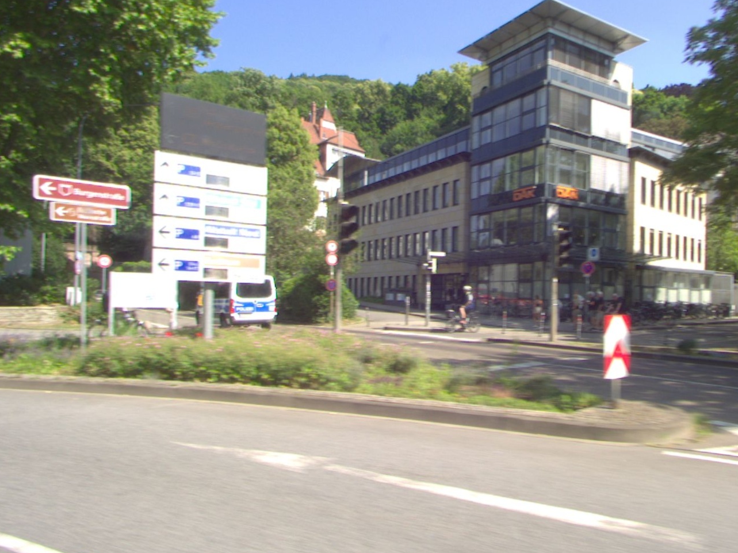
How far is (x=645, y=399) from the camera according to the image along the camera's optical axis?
27.3ft

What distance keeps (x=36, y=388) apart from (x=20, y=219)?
2187 centimetres

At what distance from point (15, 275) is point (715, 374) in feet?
104

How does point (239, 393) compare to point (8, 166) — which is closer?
point (239, 393)

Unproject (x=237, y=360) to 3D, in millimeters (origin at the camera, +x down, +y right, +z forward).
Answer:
(1274, -2022, 9102)

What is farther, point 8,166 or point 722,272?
point 722,272

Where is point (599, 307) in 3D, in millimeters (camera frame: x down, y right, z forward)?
(1330, 10568, 24805)

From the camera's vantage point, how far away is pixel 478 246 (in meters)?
37.7

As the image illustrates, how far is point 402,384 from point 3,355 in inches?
342

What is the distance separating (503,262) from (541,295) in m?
3.85

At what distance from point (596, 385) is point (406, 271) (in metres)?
37.6

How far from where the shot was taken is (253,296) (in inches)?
928

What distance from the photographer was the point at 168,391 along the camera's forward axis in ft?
28.9

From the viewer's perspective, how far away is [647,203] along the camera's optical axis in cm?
3753

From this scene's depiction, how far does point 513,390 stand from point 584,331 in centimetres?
1826

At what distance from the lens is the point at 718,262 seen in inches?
1783

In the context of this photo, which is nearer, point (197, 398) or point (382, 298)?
point (197, 398)

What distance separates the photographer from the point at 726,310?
36181mm

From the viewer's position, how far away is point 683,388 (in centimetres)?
938

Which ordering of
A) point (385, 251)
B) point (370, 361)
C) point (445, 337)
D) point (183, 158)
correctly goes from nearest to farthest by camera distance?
point (370, 361)
point (183, 158)
point (445, 337)
point (385, 251)

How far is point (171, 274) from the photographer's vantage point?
11238 millimetres

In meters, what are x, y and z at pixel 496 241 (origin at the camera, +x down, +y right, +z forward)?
(-2.49, 9.47, 40.97)

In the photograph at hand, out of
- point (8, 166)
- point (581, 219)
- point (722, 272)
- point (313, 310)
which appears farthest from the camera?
point (722, 272)
